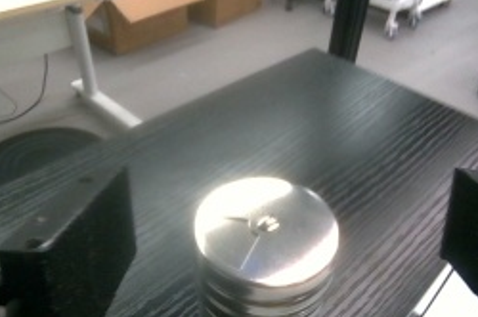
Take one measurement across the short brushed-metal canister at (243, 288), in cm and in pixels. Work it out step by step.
True size ≈ 3.3 cm
Opposite edges: (199, 288), (325, 288)
Size in pixels = 325 - 199 = 126 px
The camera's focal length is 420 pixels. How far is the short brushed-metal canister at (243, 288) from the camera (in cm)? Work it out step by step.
Distance = focal length · true size / size in pixels = 420 · 3.3 / 126 = 11.0 cm
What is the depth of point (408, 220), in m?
0.225
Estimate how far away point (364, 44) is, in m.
2.468
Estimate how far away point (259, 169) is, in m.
0.249
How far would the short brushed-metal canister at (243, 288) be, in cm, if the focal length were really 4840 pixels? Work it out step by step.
Distance = focal length · true size / size in pixels = 4840 · 3.3 / 126 = 126.8 cm
